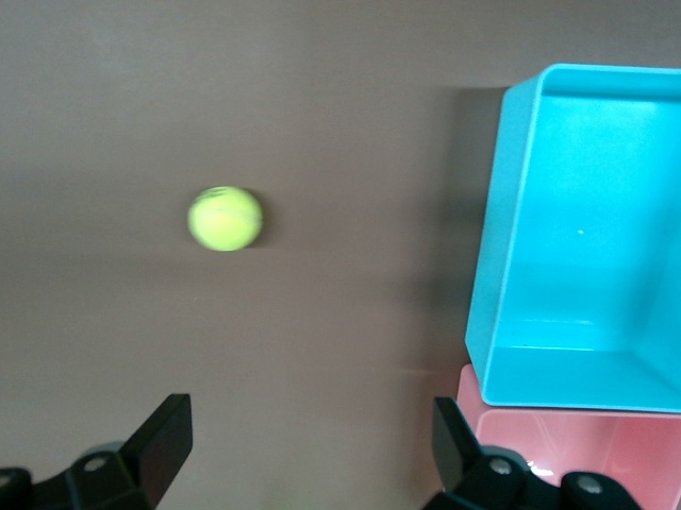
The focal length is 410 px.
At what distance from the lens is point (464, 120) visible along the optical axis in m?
0.419

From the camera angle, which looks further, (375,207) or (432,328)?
(432,328)

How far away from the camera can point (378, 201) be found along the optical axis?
44.6cm

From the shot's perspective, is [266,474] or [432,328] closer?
[432,328]

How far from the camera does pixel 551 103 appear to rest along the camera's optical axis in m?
0.417

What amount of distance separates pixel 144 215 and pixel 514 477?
44.7cm

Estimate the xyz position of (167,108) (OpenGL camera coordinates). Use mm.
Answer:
(-177, 150, -414)

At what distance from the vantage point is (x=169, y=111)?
1.360 ft

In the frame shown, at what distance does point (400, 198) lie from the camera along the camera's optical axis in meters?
0.445

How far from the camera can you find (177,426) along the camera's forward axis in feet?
0.448

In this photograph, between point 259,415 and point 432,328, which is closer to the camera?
point 432,328

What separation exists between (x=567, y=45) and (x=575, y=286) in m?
0.263

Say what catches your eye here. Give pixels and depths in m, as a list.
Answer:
- pink bin (553, 451): 0.560 m
- tennis ball (223, 218): 0.408 m
- blue bin (500, 243): 0.389 m

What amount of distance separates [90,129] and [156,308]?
0.682 ft

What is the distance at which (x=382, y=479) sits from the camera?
1.882ft

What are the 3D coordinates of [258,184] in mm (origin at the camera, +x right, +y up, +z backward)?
(-91, 77, -440)

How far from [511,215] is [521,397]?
0.195m

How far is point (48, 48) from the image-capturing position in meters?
0.395
